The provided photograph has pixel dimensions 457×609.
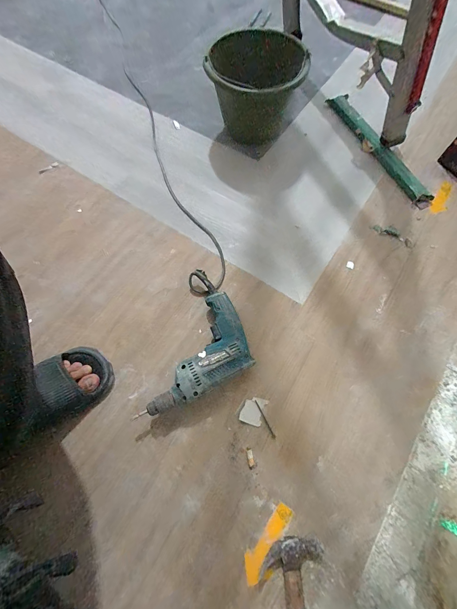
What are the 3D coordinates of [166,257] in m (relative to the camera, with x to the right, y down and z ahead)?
(-0.150, -0.113, 0.648)

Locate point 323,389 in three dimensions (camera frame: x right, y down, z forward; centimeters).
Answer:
(18.8, 16.8, 53.5)

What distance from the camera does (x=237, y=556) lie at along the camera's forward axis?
1.469ft

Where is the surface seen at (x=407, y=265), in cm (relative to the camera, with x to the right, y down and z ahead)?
(41.6, -9.2, 62.7)

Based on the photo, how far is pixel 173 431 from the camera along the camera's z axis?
51.1cm

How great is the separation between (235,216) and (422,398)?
56.4cm

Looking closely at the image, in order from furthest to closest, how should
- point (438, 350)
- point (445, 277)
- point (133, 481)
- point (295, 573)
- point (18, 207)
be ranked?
point (18, 207) → point (445, 277) → point (438, 350) → point (133, 481) → point (295, 573)

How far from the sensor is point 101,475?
0.490 m

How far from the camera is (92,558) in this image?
0.438 meters

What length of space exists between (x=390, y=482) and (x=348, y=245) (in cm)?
48.5

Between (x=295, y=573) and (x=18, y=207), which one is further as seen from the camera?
(x=18, y=207)

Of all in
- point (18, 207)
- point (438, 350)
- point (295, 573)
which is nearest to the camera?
point (295, 573)

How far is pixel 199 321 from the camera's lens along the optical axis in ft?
1.926

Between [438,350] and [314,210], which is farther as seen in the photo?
[314,210]

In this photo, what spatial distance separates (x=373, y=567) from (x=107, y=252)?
2.643 ft

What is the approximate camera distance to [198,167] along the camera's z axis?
75.0 centimetres

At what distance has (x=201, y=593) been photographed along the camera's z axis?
432 mm

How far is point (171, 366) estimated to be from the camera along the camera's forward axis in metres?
0.556

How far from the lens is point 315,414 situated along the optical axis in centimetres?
52.0

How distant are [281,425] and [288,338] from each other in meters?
0.169

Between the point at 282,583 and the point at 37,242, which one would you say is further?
the point at 37,242

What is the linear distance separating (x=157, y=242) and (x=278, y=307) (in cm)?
33.7

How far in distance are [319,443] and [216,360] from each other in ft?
0.804
